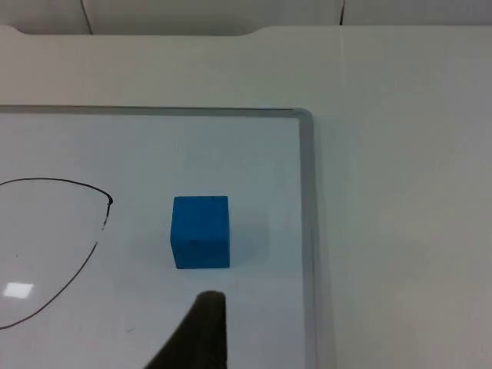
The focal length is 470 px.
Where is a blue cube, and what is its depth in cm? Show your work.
Position in the image: (201, 217)
Edges: (200, 196), (200, 267)
Size in the image = 267 - 196 = 71 px
Physical size ≈ 6.6 cm
Distance = focal length * physical size / size in the image = 470 * 6.6 / 71 = 43.7 cm
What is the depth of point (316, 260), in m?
0.432
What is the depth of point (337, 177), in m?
0.494
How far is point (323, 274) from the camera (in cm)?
42.4
